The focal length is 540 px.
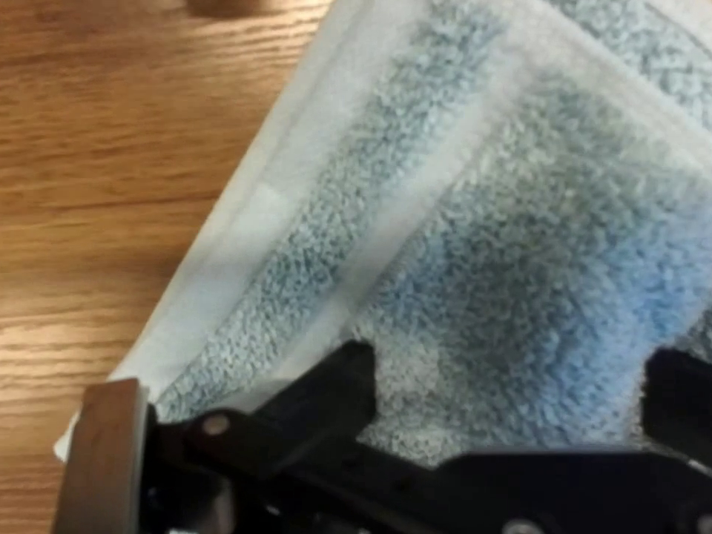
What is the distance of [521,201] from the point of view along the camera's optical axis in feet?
0.40

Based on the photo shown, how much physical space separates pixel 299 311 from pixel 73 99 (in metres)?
0.08

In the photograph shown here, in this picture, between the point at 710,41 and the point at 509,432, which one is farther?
the point at 509,432

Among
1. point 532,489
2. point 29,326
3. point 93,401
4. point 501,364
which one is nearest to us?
point 532,489

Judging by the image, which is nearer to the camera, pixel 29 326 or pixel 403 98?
pixel 403 98

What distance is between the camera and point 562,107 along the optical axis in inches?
4.63

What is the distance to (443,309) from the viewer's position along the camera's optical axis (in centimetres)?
13.4

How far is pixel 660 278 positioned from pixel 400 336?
0.206 ft

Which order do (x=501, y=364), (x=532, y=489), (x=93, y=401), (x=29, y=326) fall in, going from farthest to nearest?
(x=29, y=326) > (x=501, y=364) > (x=93, y=401) > (x=532, y=489)

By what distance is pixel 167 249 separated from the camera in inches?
5.82

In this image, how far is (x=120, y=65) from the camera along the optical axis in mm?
140

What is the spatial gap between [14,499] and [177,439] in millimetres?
105

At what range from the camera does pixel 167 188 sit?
0.14m

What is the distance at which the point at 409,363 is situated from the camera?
138 mm

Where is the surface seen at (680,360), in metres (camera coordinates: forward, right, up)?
(0.116, 0.073, -0.021)

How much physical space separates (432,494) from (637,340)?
76 millimetres

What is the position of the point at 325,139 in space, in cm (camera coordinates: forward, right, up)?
(13.3, -0.7, 3.1)

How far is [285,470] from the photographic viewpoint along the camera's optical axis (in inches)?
3.32

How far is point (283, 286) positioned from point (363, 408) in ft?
0.12

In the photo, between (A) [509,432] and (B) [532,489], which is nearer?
(B) [532,489]

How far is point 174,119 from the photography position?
14.0 centimetres

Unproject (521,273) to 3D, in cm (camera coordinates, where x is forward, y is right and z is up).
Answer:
(12.6, 3.9, -0.1)
